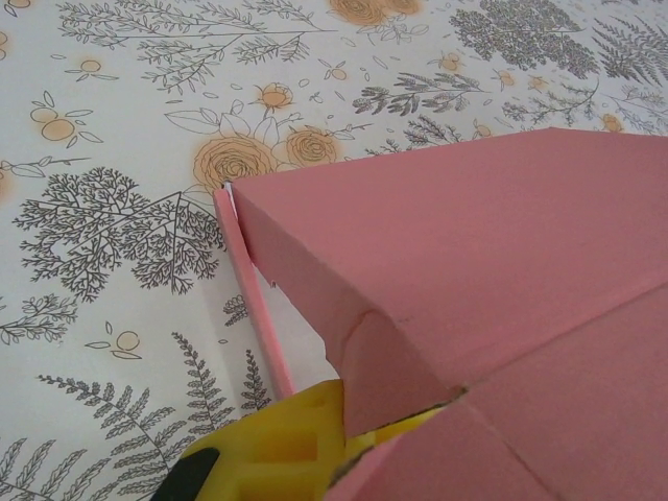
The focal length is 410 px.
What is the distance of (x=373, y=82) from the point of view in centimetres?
25.2

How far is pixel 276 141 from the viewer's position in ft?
0.69

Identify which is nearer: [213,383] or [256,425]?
[256,425]

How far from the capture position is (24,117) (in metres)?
0.18

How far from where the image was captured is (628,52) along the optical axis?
1.237 ft

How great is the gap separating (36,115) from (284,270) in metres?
0.15

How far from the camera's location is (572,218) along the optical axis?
0.11 m

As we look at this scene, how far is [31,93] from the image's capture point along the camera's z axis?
18.2 cm

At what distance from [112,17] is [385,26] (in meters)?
0.17

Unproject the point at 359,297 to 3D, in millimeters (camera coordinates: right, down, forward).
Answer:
(4, 9, 81)

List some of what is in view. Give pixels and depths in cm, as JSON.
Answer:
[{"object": "pink box", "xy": [470, 261], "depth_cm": 9.0}]

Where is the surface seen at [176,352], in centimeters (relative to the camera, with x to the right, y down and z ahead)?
(-6.0, 3.8, 15.0)

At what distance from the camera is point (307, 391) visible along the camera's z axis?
85 millimetres

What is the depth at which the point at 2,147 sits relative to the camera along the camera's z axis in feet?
0.55

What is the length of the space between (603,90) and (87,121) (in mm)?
373

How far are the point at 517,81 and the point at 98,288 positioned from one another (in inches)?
11.91

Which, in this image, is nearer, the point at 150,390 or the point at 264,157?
the point at 150,390

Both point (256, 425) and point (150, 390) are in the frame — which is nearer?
point (256, 425)
